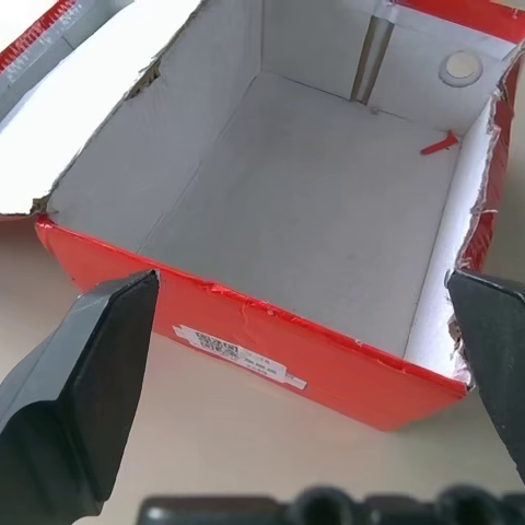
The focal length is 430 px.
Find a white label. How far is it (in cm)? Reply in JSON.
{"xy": [233, 352], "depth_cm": 17.3}
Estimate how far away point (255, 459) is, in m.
0.178
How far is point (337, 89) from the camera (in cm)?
27.3
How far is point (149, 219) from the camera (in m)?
0.211
